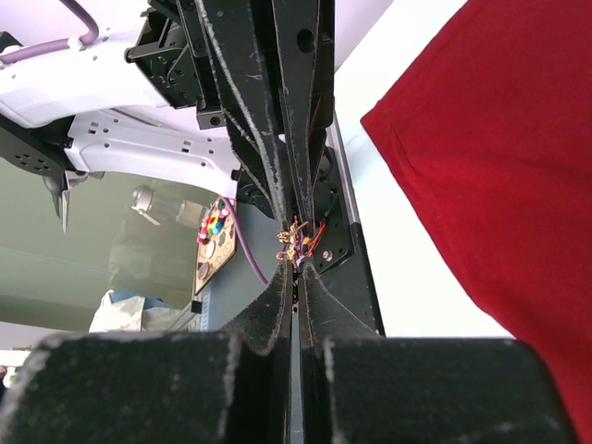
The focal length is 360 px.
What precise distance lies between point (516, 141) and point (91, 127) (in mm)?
441

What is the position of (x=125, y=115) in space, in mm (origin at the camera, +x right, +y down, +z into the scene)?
(-209, -131, 429)

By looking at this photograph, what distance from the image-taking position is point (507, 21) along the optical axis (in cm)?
36.0

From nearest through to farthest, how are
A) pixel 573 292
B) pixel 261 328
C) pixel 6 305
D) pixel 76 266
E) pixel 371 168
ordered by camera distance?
pixel 261 328 < pixel 573 292 < pixel 371 168 < pixel 76 266 < pixel 6 305

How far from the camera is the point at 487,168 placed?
0.329 m

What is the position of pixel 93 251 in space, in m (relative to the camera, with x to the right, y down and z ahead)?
(-0.820, 0.106, 1.428)

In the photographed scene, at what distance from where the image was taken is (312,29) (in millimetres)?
153

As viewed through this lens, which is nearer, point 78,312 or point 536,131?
point 536,131

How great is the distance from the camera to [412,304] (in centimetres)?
35.9

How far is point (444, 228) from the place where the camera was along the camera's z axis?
350mm

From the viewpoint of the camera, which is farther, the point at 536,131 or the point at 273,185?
the point at 536,131

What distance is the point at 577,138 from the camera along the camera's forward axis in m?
0.272

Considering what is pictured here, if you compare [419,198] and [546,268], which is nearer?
[546,268]

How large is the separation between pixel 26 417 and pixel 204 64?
0.188 metres

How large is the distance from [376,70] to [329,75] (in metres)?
0.391

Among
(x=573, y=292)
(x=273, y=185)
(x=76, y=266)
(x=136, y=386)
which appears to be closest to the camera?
(x=136, y=386)

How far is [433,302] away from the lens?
1.114 feet

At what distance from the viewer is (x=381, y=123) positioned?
483 millimetres

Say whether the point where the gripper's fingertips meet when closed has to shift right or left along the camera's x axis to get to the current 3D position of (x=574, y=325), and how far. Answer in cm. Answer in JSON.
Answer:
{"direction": "right", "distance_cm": 18.5}

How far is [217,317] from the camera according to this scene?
755mm

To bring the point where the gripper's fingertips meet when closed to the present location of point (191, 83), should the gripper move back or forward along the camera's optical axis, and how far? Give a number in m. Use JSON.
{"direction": "forward", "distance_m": 0.139}

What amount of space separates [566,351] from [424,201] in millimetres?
188

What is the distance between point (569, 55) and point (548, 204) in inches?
5.17

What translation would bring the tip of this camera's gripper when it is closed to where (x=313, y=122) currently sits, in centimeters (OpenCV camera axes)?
(0.8, -7.1, 4.1)

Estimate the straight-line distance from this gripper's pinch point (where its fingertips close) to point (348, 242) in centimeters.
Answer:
31.2

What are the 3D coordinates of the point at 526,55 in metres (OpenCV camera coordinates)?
(0.210, -0.157, 0.330)

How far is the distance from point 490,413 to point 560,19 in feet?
1.325
